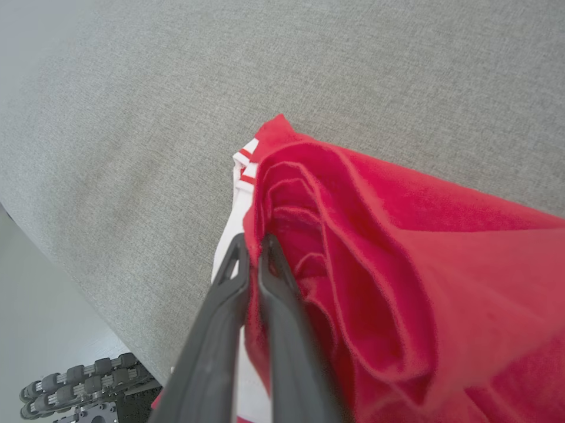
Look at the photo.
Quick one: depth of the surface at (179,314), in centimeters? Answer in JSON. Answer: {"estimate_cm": 17.5}
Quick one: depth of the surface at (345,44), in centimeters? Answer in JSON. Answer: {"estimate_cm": 18.7}
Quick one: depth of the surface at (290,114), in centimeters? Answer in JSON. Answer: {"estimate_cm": 18.0}
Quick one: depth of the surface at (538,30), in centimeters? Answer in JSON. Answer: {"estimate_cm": 16.1}
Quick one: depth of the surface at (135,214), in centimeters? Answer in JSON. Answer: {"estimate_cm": 20.2}
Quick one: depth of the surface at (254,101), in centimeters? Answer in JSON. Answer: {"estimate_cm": 19.1}
